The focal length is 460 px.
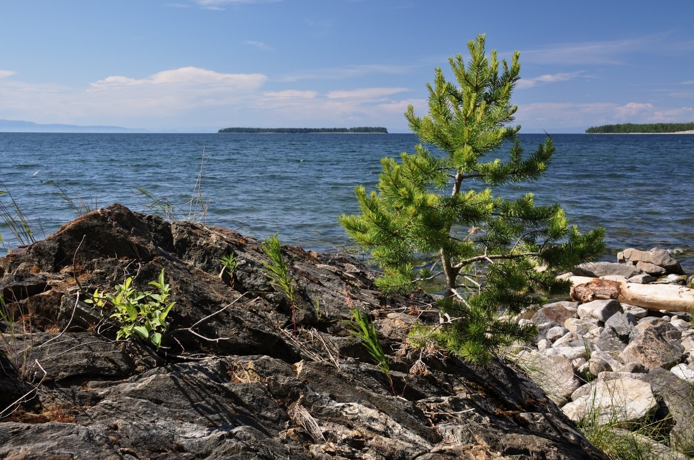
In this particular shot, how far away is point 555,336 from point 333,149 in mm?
62904

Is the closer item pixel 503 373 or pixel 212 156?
pixel 503 373

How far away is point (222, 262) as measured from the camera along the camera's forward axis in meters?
3.05

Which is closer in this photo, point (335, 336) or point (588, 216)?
point (335, 336)

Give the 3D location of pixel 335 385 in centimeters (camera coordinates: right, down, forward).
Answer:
(-6, 77, 230)

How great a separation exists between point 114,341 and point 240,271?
104 centimetres

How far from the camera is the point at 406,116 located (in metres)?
3.52

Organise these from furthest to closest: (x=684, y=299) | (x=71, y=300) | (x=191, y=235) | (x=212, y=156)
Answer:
1. (x=212, y=156)
2. (x=684, y=299)
3. (x=191, y=235)
4. (x=71, y=300)

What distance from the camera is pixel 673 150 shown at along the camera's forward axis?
67.2 meters

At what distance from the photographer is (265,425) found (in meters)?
2.00

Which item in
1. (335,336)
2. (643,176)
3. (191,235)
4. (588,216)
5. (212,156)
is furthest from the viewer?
(212,156)

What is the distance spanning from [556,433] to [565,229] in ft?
4.01

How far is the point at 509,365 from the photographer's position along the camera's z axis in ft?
11.0

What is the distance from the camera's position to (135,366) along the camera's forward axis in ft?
6.99

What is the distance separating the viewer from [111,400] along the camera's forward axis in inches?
74.8

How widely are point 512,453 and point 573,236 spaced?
4.88 ft

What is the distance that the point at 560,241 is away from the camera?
10.3ft

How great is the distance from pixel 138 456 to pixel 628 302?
9552 millimetres

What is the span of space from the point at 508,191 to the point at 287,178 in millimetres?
12156

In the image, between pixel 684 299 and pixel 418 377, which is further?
pixel 684 299

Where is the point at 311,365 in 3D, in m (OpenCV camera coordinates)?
(-0.18, 0.70, 2.38)

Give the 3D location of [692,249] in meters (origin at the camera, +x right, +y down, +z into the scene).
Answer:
(9.63, 0.54, 12.96)

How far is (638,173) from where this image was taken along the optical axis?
32.0 m
